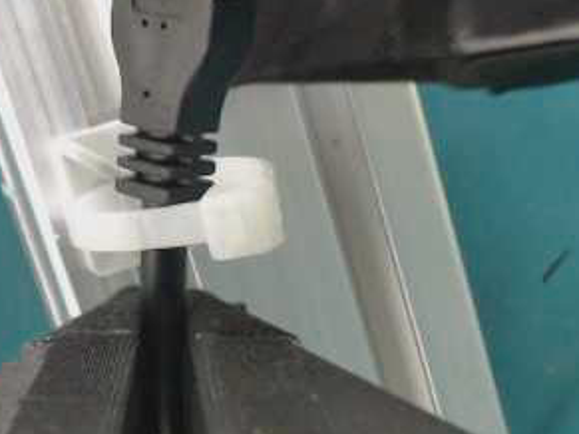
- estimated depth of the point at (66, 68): 175 millimetres.
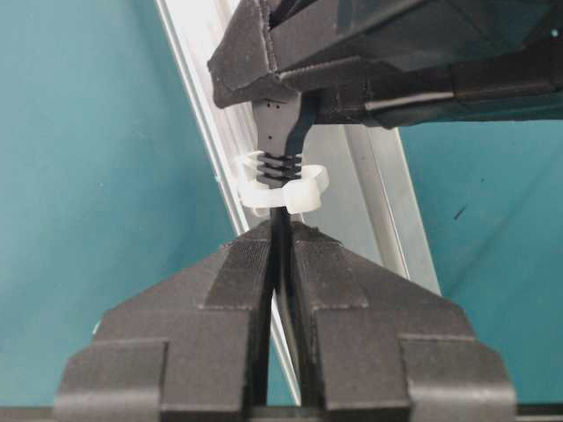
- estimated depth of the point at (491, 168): 233 millimetres.
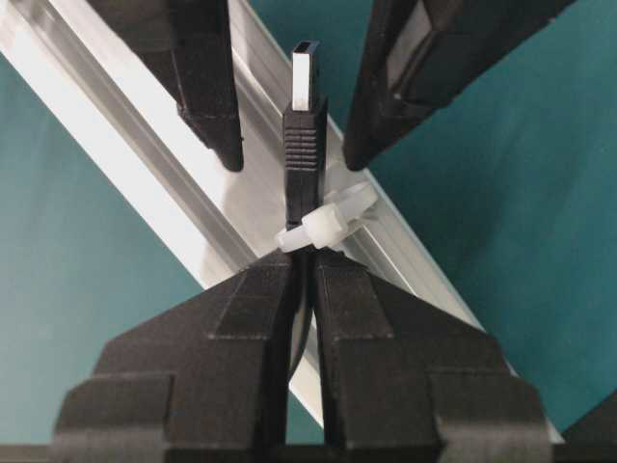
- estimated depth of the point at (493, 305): 229 millimetres.
